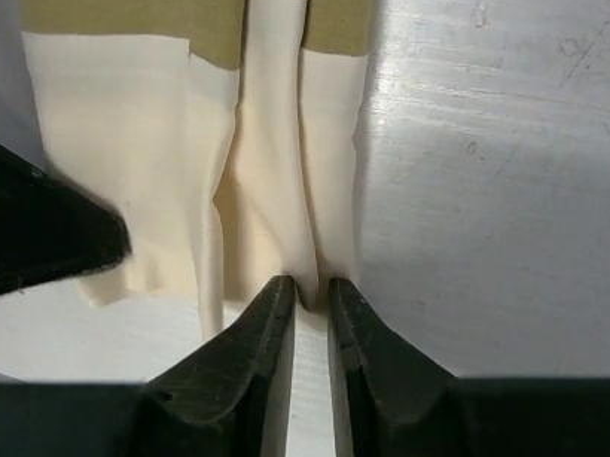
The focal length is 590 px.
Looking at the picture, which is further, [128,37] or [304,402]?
[304,402]

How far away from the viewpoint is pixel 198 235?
6.12 inches

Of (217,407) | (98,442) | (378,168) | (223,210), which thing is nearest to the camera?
(98,442)

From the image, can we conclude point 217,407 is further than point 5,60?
No

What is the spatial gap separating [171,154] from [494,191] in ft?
0.26

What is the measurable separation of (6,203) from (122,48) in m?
0.05

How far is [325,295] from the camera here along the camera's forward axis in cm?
15.4

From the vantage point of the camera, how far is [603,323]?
129 mm

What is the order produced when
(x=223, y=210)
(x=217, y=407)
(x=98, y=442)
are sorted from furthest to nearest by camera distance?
1. (x=223, y=210)
2. (x=217, y=407)
3. (x=98, y=442)

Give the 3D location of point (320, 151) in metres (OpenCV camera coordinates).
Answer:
(0.004, -0.018, 0.135)

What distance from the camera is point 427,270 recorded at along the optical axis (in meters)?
0.14

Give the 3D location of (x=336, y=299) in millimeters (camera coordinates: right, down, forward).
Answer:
(7, 15, 126)

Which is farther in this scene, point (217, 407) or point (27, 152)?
point (27, 152)

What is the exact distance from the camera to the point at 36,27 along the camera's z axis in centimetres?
14.4

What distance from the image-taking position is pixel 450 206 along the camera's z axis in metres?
0.13

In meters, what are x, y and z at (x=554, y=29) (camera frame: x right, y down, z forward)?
(0.046, -0.037, 0.106)

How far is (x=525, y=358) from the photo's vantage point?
5.52 inches

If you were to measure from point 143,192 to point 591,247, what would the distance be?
112 millimetres

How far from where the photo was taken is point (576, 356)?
0.14 meters

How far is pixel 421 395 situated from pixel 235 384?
0.03 meters

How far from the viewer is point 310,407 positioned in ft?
0.57

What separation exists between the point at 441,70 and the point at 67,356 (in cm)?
16.0

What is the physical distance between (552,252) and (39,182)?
0.406ft
